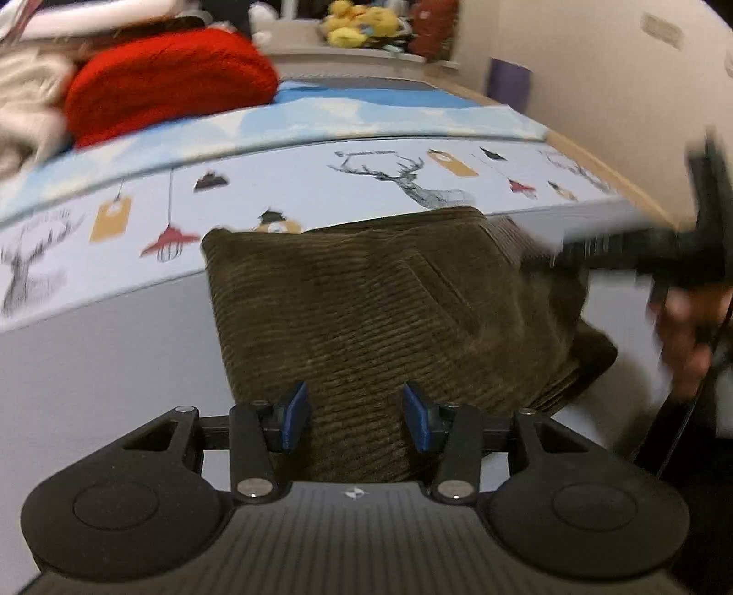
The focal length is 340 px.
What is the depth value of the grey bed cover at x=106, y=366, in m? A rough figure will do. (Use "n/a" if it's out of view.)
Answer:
0.24
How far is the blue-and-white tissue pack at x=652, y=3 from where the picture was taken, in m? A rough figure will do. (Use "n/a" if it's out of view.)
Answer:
n/a
